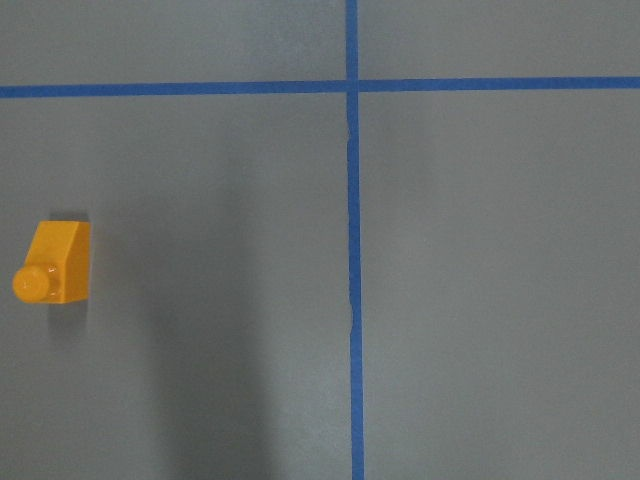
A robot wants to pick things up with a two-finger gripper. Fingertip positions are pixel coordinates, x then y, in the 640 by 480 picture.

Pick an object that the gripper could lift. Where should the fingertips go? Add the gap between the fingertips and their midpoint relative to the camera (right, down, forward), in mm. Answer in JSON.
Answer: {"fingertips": [[18, 266], [89, 266]], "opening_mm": 55, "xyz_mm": [-206, 22, 357]}

